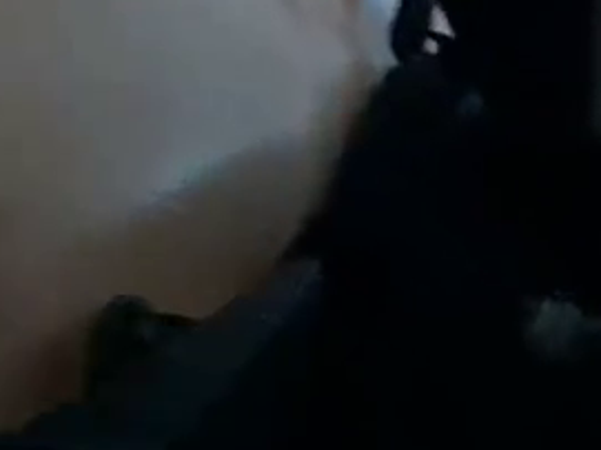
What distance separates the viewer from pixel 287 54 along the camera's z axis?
0.884 feet

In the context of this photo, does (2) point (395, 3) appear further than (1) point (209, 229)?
Yes

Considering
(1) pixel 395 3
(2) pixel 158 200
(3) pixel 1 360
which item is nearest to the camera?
(3) pixel 1 360

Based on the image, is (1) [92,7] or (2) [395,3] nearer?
(1) [92,7]

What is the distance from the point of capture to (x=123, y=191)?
18.1 cm

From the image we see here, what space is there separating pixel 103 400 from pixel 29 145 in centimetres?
10.6

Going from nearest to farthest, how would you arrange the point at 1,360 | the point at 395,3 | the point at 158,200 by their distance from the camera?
the point at 1,360
the point at 158,200
the point at 395,3

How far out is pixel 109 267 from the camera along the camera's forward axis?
0.565 feet

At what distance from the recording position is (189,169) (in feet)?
0.67

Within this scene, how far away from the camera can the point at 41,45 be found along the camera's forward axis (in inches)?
6.72

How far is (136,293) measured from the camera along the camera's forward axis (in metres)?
0.18

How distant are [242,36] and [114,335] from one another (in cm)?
12.4

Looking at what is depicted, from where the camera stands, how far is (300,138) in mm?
263

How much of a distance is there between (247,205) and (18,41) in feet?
0.27

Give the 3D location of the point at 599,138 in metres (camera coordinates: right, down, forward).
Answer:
(0.061, -0.017, 0.139)

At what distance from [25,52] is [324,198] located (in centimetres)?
12.6

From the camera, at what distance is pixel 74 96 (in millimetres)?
175

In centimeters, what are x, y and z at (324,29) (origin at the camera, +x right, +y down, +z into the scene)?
(1.1, -8.3, 30.6)

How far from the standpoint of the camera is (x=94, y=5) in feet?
0.62

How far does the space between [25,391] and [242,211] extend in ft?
0.29

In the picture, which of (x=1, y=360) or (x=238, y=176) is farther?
(x=238, y=176)

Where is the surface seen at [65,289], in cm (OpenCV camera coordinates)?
(-4.8, 1.3, 16.0)
